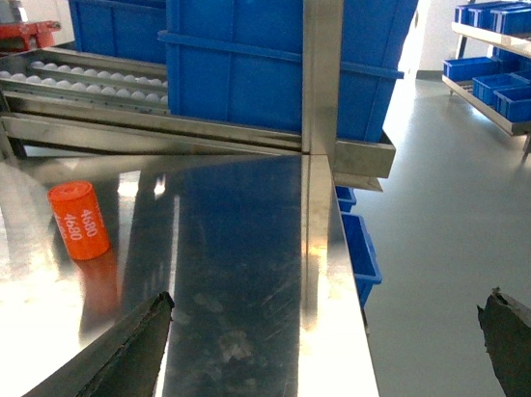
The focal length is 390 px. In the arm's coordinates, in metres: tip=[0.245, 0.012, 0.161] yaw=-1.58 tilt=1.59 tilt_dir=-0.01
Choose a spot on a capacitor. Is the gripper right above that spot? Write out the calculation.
Capacitor: pixel (78, 221)
Spot straight below the gripper: below the picture
Gap right in the picture ≈ -0.249 m
Gap up in the picture ≈ 0.296 m
Picture right, in the arm's axes = (cos(yaw), sin(yaw)) = (cos(-1.58), sin(-1.58)) = (-0.009, -1.000)
Picture up, in the arm's axes = (-sin(yaw), cos(yaw)) = (1.000, -0.009)
Move = gap right × picture right + gap up × picture up = -0.249 × (-0.009, -1.000) + 0.296 × (1.000, -0.009) = (0.298, 0.246) m
Target = tip + move = (0.245, 0.012) + (0.298, 0.246) = (0.543, 0.258) m
Distance to move = √(0.298² + 0.246²) = 0.386 m
Lined up (within 0.02 m)? 0.386 ≥ 0.02, so no
